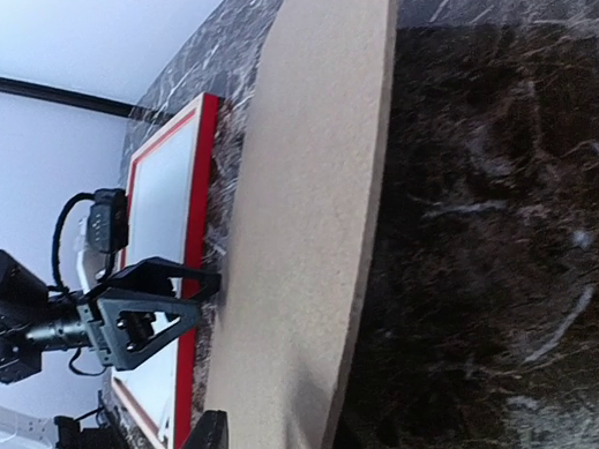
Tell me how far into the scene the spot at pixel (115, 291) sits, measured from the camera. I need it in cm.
28.2 centimetres

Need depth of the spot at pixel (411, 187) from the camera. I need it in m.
0.210 metres

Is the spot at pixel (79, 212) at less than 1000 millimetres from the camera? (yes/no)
yes

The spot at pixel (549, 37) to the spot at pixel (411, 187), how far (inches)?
4.3 inches

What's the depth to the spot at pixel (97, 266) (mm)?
312 millimetres

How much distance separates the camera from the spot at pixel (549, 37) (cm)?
14.8 centimetres

